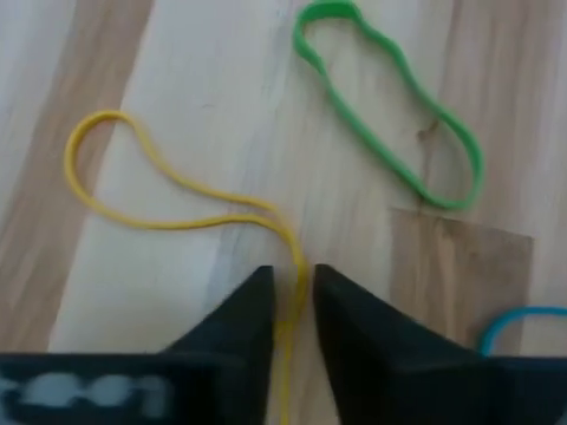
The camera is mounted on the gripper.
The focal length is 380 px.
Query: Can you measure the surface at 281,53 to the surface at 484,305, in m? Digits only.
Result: 0.10
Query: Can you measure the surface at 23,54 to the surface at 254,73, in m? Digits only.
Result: 0.08
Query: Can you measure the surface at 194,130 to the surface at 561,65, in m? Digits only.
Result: 0.11
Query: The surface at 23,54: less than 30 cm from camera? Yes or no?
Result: yes
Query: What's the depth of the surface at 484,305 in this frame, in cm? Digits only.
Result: 11
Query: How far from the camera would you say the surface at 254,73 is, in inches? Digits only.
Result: 5
